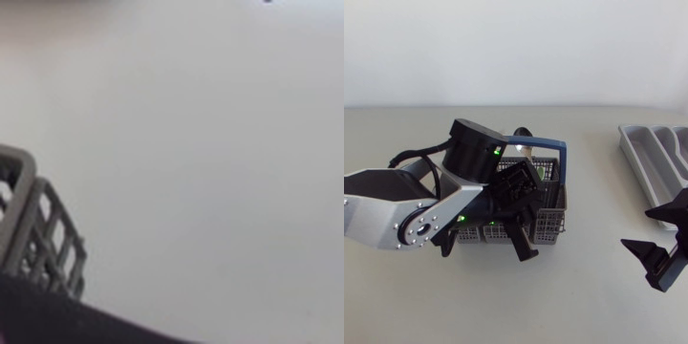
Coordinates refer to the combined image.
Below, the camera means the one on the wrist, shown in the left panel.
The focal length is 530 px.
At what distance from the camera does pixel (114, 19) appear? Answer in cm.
34.9cm

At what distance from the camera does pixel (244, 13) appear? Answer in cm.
34.8cm

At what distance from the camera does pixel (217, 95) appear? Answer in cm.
30.8cm

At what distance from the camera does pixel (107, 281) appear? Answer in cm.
24.6cm

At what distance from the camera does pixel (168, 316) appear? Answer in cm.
23.6cm

